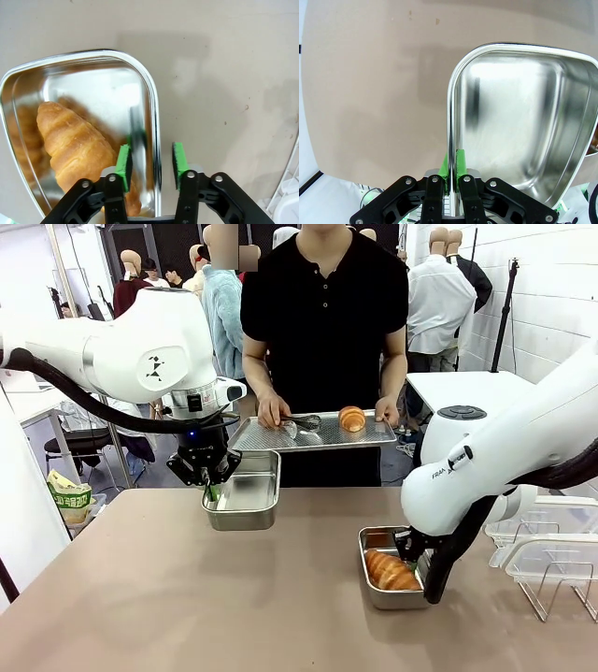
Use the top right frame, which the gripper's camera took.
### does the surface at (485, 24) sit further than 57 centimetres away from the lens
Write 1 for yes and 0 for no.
0

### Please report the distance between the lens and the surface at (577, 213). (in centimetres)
Its depth is about 45.2 centimetres.

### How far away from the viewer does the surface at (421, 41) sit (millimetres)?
Approximately 306 millimetres.

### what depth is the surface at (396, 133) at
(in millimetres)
The surface at (396, 133) sits about 361 millimetres away.

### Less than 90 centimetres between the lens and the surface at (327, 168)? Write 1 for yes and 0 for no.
1

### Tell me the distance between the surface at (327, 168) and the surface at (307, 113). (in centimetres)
I get 17.7 centimetres.

